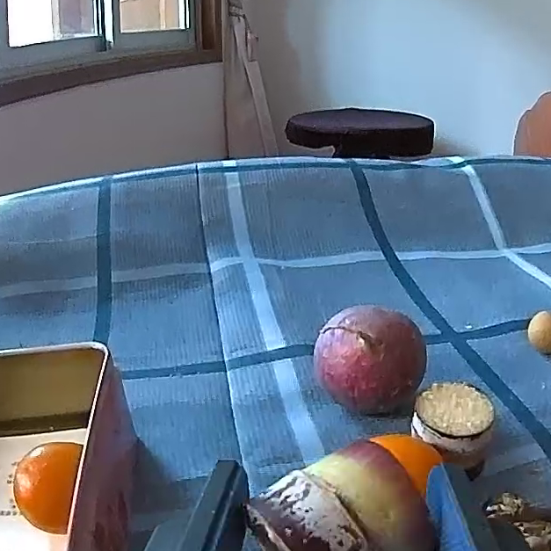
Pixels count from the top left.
Operator: Turn the picture a full 360 degrees. Is the red round fruit near x=369, y=351 now to the right or left of the small brown fruit near x=549, y=330?
Robot: left
Operator: If the small brown fruit near x=549, y=330 were slid sideways to the nearer side edge of the photo, which edge would it reach, left or right?
Robot: right
